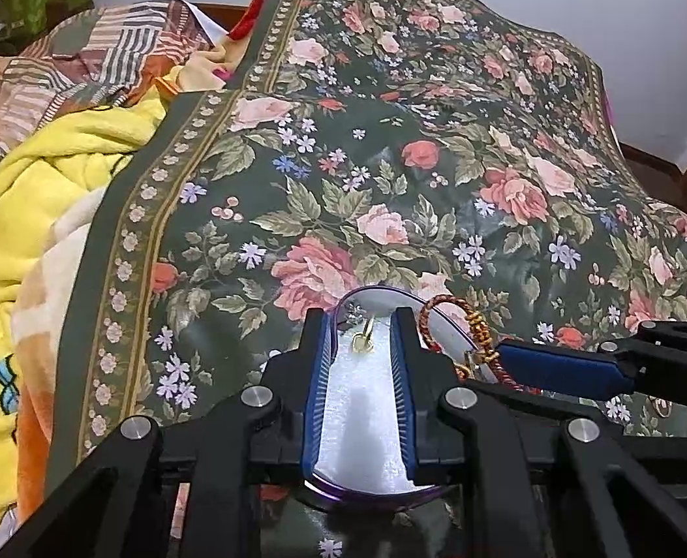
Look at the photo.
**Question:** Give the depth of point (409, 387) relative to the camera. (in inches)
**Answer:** 3.5 inches.

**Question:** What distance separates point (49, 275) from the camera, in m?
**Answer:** 0.211 meters.

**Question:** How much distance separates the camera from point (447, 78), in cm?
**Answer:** 53.2 centimeters.

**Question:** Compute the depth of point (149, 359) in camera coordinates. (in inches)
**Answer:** 7.8 inches.

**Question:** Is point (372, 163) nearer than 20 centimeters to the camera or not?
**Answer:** No.

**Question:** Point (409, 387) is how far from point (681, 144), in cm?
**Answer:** 260.3 centimeters.

